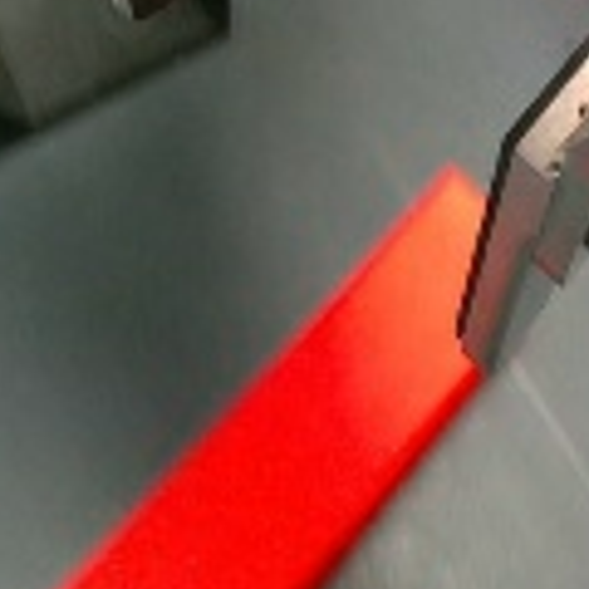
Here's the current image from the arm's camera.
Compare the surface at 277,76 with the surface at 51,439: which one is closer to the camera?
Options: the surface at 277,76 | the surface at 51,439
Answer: the surface at 51,439
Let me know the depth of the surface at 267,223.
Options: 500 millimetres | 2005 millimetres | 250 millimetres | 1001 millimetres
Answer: 250 millimetres
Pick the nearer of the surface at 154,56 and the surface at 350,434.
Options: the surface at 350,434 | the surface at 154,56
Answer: the surface at 350,434
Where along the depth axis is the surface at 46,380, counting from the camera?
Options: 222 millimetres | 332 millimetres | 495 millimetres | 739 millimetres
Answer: 222 millimetres
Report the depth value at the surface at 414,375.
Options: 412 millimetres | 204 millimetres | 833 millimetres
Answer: 204 millimetres
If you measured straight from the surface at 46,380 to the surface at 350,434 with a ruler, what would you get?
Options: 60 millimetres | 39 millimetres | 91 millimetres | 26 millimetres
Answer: 91 millimetres
